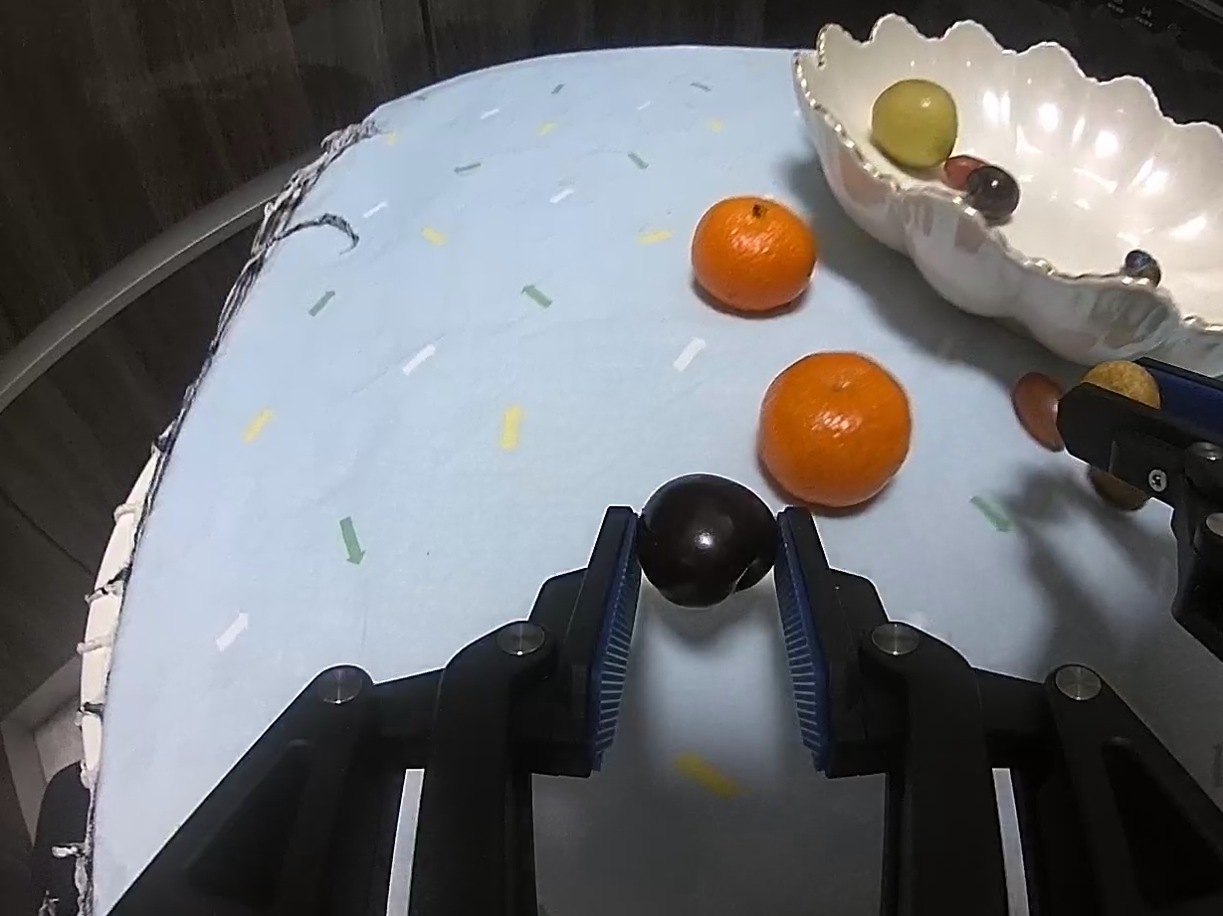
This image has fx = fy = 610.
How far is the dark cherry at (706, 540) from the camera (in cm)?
11.7
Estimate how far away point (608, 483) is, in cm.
17.6
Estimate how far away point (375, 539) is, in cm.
15.5
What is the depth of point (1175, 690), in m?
0.12
